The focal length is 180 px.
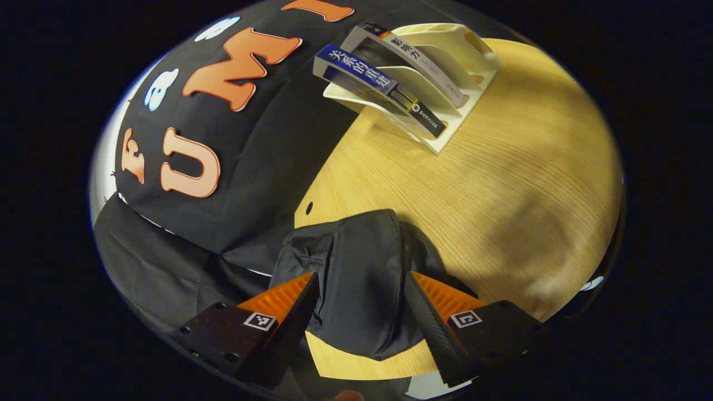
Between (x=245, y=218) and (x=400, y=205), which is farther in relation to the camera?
(x=245, y=218)

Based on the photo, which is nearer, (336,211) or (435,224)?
(435,224)

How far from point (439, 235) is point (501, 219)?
8.9 cm

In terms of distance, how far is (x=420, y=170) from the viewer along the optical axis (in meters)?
0.289

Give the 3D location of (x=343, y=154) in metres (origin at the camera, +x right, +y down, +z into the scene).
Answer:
(-0.042, -0.189, 0.572)

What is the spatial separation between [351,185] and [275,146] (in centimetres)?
36.2

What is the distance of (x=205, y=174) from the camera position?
51.8 centimetres

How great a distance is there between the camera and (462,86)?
0.757 ft

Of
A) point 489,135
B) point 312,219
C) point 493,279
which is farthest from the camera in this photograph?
point 312,219

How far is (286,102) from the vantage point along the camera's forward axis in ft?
1.571

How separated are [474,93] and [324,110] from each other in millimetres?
505

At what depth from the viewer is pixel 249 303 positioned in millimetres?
79

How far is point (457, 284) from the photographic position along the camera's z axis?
16.7 centimetres

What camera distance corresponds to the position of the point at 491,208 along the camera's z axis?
6.91 inches

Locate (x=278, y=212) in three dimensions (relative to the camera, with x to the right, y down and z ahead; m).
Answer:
(-0.375, 0.044, 0.800)

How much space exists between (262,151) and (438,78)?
61.0cm

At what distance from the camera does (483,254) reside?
0.163m

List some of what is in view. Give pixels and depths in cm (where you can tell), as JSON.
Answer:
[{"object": "cream bookshelf", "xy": [473, 50]}, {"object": "blue book", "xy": [379, 83], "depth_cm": 19.2}, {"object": "black schoolbag", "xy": [356, 289]}, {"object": "grey-white book", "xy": [411, 61]}, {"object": "wooden table", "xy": [501, 184], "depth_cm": 17.0}]
